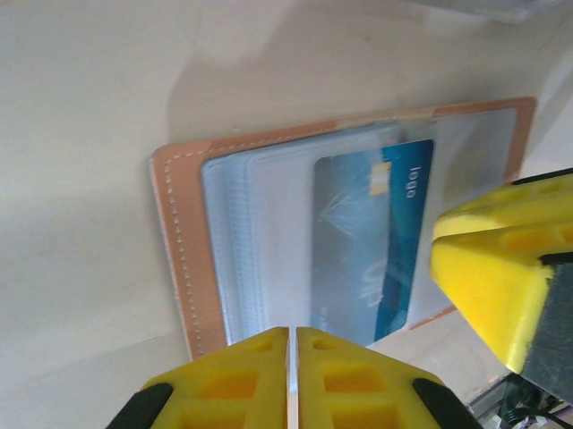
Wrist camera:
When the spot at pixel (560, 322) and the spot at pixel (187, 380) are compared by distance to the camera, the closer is the spot at pixel (187, 380).
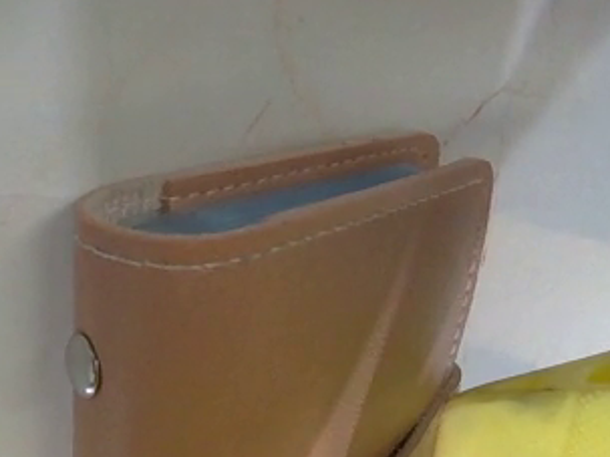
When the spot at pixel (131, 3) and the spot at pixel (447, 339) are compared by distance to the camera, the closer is the spot at pixel (131, 3).
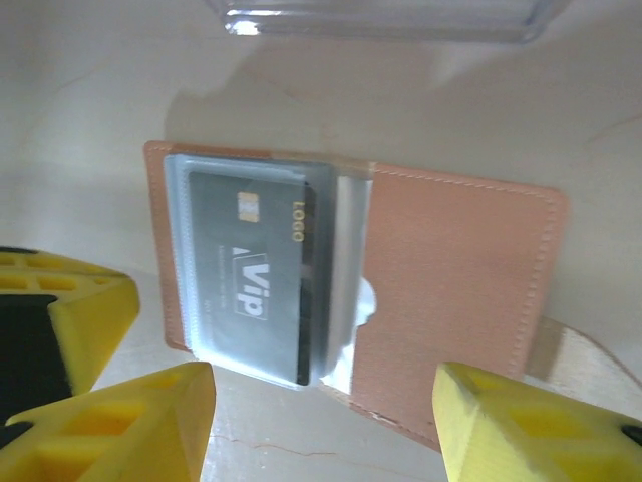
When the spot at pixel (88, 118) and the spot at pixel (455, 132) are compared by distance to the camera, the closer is the spot at pixel (455, 132).
